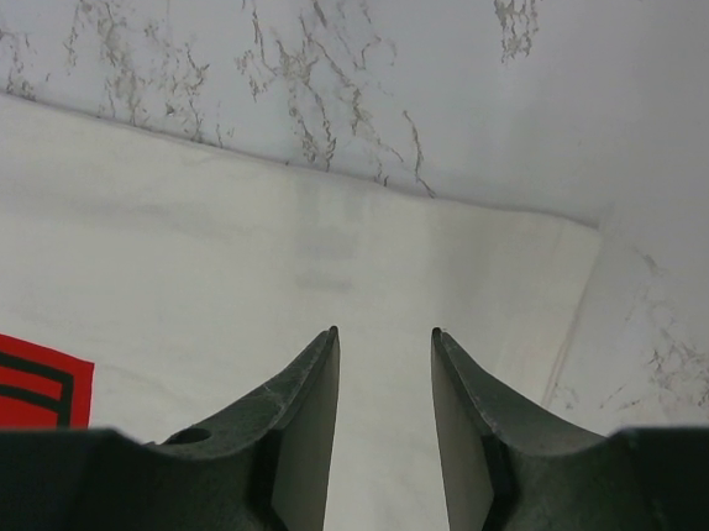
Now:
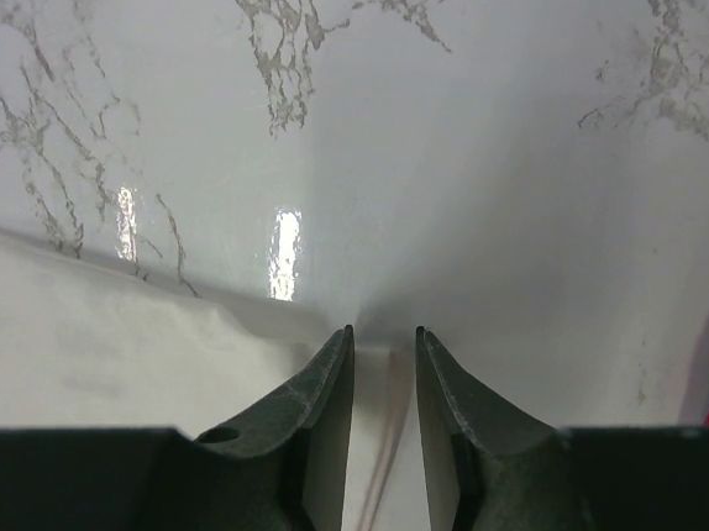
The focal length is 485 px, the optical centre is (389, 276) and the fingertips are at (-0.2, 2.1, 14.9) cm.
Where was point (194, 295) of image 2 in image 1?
[427, 193]
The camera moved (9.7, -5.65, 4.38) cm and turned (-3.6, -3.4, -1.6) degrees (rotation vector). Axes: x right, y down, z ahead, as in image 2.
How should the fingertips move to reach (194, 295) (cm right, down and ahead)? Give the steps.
Same point in image 1: (427, 193)
Lens distortion: small
Corrected for the turn = (427, 193) rotated by (3.6, 3.4, 1.6) degrees = (460, 162)
Shift in x = 460 - 194 = 266 px
Pixels from centre = 460 - 389 = 71 px
Depth = (focal length × move right - pixels from centre × move ahead) / shift = (485 × 9.7 - 71 × 4.38) / 266 = (4704.5 - 310.98) / 266 = 4393.52 / 266 = 16.5 cm
Right of the camera = (x - centre x) × depth / focal length = (194 - 389) × 16.5 / 485 = -6.6 cm
Down from the camera = (y - centre y) × depth / focal length = (295 - 276) × 16.5 / 485 = 0.6 cm
From the fingertips = (right, down, depth) - fingertips = (-6.6, 0.6, 16.5) - (-0.2, 2.1, 14.9) = (-6.4, -1.5, 1.6) cm
Is that point where the fingertips would close? no
